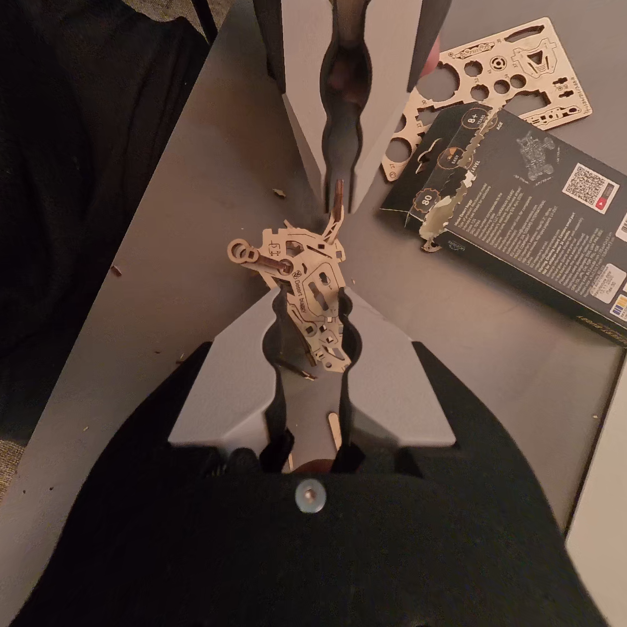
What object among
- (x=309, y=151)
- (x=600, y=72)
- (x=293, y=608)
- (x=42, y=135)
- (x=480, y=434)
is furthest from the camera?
(x=600, y=72)

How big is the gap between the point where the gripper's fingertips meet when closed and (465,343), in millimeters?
128

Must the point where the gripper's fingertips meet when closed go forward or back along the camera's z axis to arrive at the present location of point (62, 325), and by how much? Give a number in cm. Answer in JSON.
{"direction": "forward", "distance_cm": 5.6}

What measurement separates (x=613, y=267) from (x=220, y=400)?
0.25 m

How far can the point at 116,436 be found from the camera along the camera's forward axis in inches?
2.48

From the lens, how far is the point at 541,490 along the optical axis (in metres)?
0.05

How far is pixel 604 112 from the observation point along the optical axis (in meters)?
0.21

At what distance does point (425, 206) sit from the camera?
0.18m

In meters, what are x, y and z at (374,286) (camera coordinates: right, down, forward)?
(0.047, -0.021, 0.205)

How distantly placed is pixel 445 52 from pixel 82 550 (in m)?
0.34

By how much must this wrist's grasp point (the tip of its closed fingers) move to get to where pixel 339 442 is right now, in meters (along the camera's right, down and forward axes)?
(0.018, 0.109, 0.040)

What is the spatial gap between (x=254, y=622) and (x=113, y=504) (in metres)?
0.04

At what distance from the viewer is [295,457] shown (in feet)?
0.64

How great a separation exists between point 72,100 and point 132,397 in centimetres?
24.2

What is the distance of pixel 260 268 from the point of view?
0.15 metres

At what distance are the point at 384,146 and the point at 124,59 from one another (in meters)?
0.25

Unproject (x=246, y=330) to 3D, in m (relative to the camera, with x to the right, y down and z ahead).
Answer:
(-0.025, 0.007, 0.098)

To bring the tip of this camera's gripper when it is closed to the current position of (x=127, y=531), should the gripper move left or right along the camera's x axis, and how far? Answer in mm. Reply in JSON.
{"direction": "left", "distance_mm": 32}

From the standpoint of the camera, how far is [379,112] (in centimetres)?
13.7

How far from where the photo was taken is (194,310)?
20.9 centimetres

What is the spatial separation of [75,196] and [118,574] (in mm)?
256

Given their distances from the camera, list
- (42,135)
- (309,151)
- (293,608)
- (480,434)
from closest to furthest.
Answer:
(293,608) < (480,434) < (309,151) < (42,135)

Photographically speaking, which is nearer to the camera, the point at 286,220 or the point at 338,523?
the point at 338,523

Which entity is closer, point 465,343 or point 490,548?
point 490,548

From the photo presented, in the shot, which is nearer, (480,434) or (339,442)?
(480,434)

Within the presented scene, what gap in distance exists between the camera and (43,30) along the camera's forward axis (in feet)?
0.69

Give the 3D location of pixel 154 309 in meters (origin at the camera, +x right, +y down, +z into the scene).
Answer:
(-0.127, -0.003, 0.210)
